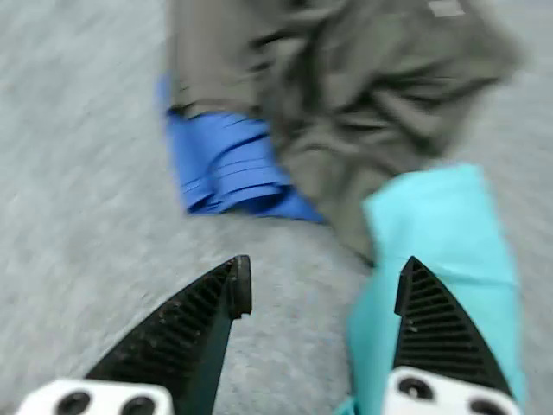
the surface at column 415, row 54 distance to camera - 314 mm
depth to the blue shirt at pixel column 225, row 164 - 266 mm
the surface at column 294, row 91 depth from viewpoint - 288 mm
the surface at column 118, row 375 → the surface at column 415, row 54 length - 316 mm
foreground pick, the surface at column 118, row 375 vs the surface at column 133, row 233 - the surface at column 118, row 375
